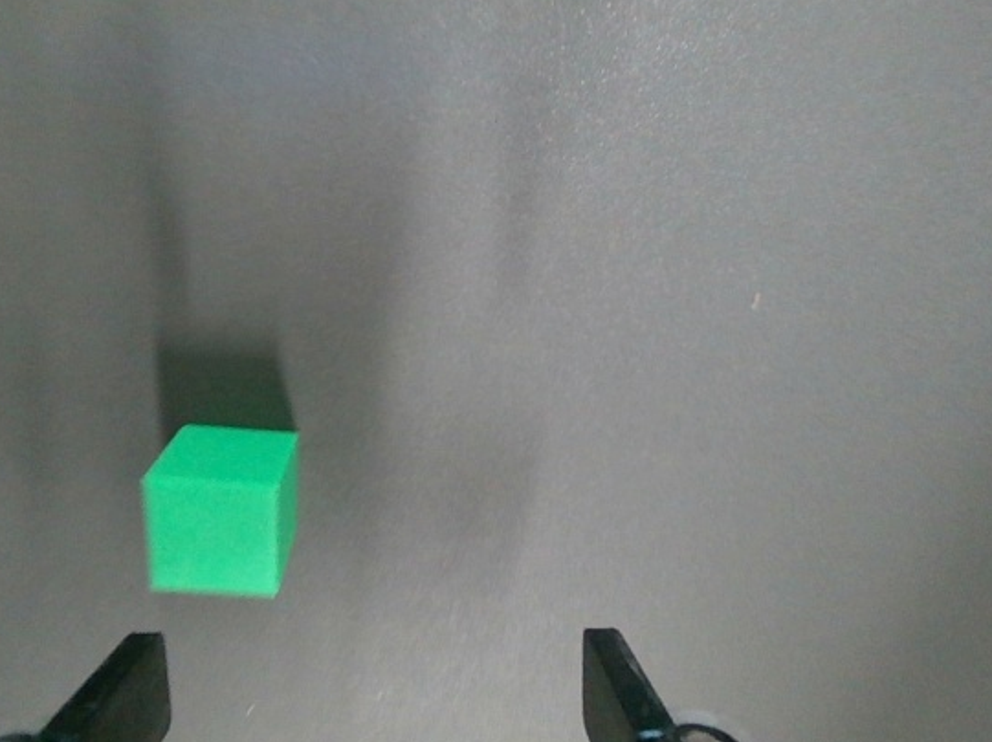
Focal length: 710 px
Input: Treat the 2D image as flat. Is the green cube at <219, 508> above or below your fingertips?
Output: above
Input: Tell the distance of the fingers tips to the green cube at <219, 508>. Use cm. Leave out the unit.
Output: 5.9
